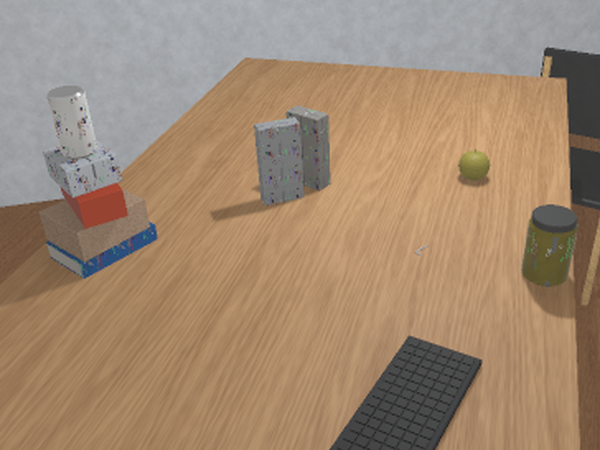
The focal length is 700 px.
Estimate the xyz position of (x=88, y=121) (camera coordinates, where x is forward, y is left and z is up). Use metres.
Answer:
(1.330, 0.391, 0.192)

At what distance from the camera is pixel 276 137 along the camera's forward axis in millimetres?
1529

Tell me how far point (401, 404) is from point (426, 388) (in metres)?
0.053

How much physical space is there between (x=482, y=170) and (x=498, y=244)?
25.9cm

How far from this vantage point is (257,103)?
2128mm

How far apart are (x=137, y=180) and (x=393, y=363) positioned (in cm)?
88.6

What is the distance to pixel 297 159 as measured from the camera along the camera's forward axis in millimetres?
1571

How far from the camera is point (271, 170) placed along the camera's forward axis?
156.5cm

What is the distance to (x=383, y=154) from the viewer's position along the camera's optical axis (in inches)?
70.89

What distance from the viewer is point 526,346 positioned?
1161 millimetres

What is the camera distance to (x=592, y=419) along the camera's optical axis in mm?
2216

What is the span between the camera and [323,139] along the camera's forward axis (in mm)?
1598

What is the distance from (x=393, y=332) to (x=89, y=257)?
60.9 cm

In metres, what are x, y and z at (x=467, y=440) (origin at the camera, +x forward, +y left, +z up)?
(0.999, -0.243, -0.313)

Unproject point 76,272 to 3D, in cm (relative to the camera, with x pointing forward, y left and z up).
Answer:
(141.2, 44.2, -9.5)

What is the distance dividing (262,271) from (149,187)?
1.531 ft

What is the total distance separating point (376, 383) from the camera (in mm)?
1089
